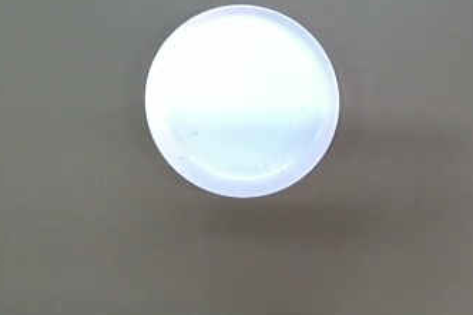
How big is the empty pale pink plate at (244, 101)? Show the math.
Actual span ~ 18.6 cm
Edges: (242, 4), (242, 197)
Apparent span = 197 - 4 = 193 px
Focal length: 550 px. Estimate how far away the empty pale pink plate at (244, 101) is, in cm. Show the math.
Distance from the camera = focal length * actual span / apparent span = 550 * 18.6 / 193 = 53.0 cm
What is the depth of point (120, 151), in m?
0.553
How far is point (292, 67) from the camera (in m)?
0.535
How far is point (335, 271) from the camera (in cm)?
58.2
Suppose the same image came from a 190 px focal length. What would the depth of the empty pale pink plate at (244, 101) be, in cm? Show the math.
Distance from the camera = focal length * actual span / apparent span = 190 * 18.6 / 193 = 18.3 cm
